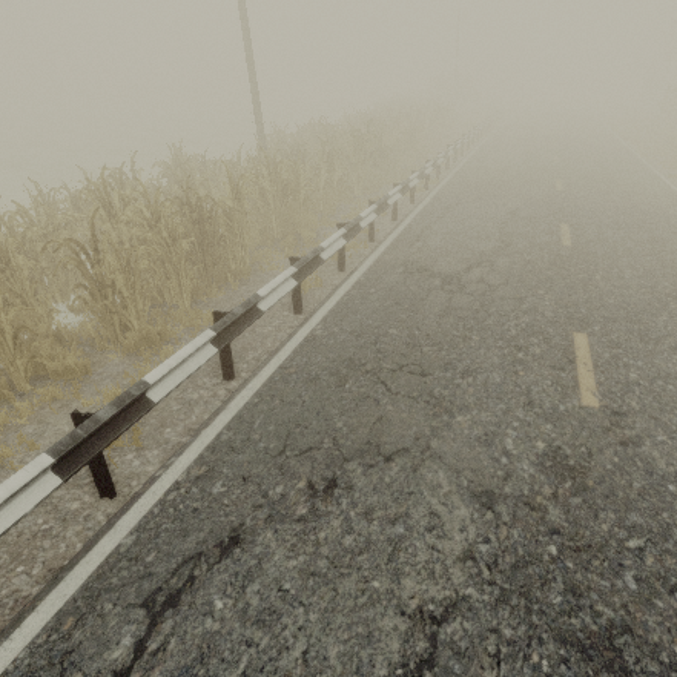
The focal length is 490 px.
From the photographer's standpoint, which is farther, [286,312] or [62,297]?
[62,297]

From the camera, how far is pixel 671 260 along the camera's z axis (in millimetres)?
9070

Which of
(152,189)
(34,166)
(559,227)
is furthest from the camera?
(34,166)

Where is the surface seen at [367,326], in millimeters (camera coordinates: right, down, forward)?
(423, -163, 6890)

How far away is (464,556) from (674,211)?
13.1 meters

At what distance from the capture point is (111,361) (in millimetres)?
6599

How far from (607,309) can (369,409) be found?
4319mm

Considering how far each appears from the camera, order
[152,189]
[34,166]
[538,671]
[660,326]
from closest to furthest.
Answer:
[538,671] → [660,326] → [152,189] → [34,166]

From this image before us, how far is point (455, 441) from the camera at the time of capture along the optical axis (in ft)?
14.9

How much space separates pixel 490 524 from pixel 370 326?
366 cm

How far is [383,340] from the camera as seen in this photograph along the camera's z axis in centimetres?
649

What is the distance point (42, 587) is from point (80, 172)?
22.6 m

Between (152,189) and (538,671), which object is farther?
(152,189)

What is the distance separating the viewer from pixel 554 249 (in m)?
9.60

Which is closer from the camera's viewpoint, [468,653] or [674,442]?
[468,653]

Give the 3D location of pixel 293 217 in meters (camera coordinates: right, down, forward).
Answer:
(-0.97, -2.69, 11.17)

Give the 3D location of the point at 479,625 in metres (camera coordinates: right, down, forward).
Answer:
(0.89, 1.81, 2.97)

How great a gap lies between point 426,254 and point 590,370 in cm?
471

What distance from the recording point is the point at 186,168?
13.1 m

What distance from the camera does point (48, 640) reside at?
3.13m
